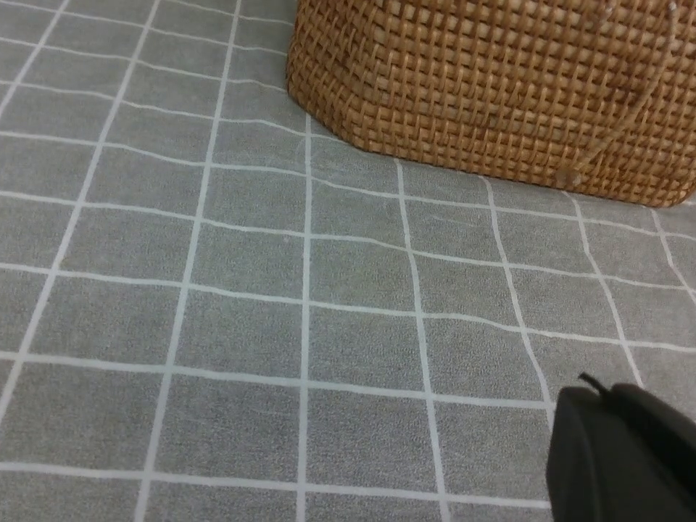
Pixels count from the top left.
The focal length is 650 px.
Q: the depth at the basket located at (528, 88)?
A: Maybe 13.1in.
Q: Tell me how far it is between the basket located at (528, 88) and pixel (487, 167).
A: Straight line: 2.1in.
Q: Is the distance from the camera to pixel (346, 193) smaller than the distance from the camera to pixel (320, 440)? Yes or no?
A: no
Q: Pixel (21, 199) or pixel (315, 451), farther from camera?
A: Pixel (21, 199) is farther.
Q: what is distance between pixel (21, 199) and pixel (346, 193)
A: About 6.0in.
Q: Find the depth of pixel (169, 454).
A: The depth is 8.6in.
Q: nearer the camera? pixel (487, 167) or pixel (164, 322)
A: Pixel (164, 322).
